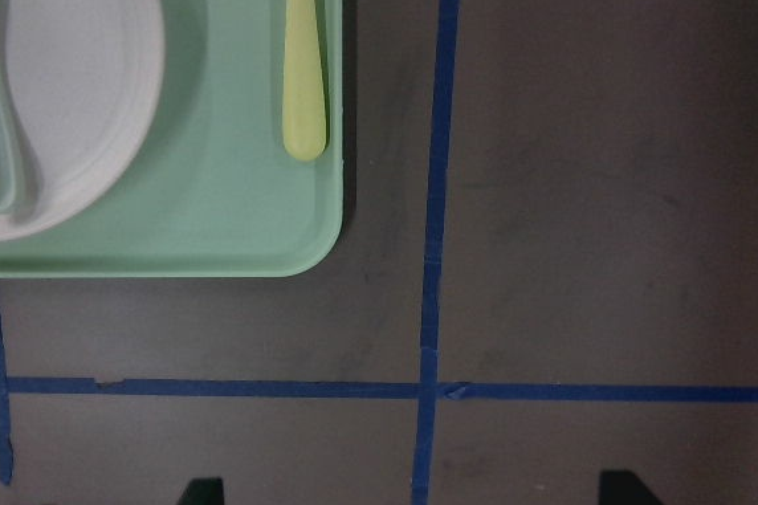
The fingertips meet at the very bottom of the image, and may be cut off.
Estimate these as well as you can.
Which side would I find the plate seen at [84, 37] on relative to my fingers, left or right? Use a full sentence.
Measured against the claw, the plate seen at [84, 37] lies left.
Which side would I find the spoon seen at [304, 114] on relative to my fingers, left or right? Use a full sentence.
Measured against the claw, the spoon seen at [304, 114] lies left.
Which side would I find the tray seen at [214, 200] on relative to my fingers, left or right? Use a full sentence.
Measured against the claw, the tray lies left.
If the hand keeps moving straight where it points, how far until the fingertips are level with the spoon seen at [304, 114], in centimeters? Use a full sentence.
Along where the gripper points, the separation between its tips and the spoon seen at [304, 114] is 16 centimetres.
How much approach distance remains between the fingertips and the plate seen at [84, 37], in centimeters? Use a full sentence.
Depth-wise, along the approach, the plate seen at [84, 37] lies in front of the fingers by 16 centimetres.
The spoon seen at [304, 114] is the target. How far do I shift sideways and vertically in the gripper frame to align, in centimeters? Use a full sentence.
The sideways and vertical offset from the gripper's axis to the spoon seen at [304, 114] is 4 centimetres to the left and 12 centimetres up.
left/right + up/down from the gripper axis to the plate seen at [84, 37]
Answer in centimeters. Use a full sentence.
The sideways and vertical offset from the gripper's axis to the plate seen at [84, 37] is 15 centimetres to the left and 16 centimetres up.
